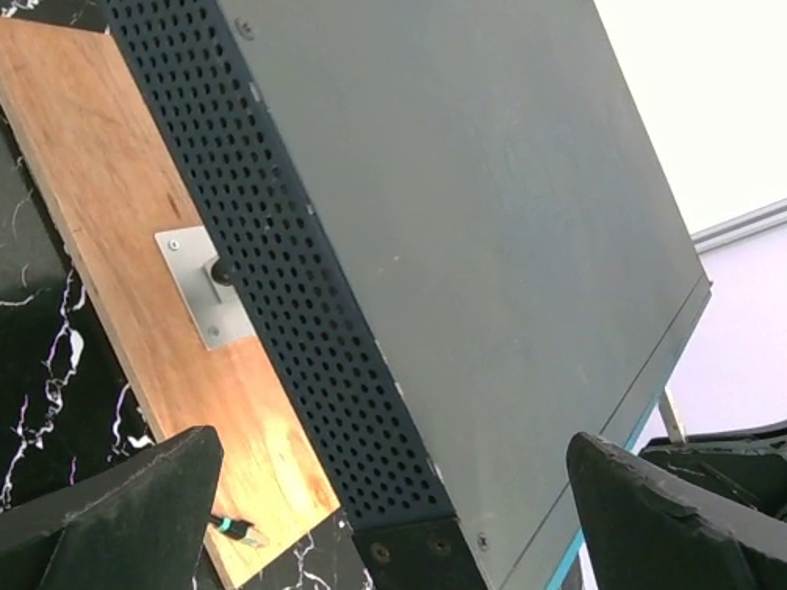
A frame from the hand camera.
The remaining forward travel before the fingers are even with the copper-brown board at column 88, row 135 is 34.2 centimetres.
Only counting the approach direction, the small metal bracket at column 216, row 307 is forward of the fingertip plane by 27.7 centimetres.
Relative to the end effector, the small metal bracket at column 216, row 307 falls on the left.
